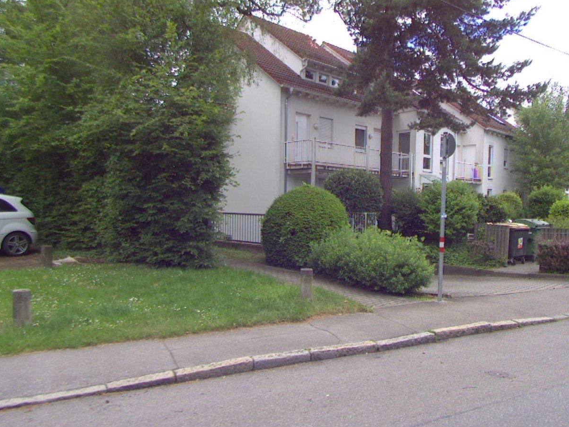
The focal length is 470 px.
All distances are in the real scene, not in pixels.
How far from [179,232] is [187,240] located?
896mm

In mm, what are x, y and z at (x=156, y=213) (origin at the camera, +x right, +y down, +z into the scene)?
(-2694, -3, 10033)

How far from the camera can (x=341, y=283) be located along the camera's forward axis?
943 centimetres

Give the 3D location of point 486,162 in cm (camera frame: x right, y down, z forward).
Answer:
(1353, -327, 3081)

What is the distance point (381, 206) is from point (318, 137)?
530 centimetres

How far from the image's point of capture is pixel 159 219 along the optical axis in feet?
32.2

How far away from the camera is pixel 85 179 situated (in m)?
12.0

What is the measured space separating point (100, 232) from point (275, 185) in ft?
33.3

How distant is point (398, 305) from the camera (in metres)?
7.90

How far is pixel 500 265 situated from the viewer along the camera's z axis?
14.3 m

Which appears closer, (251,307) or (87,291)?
(251,307)

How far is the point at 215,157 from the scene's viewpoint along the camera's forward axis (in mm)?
9831

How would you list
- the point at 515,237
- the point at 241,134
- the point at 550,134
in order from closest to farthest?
the point at 515,237 → the point at 241,134 → the point at 550,134

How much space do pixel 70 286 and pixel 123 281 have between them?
2.80 ft

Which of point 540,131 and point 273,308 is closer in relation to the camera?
point 273,308

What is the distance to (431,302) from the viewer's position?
8115 mm

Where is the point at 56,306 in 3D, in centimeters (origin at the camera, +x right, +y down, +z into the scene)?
(-317, 125, 666)

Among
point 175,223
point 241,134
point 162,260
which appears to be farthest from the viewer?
point 241,134

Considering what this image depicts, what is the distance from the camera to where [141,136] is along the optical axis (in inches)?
379

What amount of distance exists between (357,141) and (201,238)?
1596cm

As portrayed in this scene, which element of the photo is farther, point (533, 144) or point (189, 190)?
point (533, 144)

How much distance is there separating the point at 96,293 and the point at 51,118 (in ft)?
21.5

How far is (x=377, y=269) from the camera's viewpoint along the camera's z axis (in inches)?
354
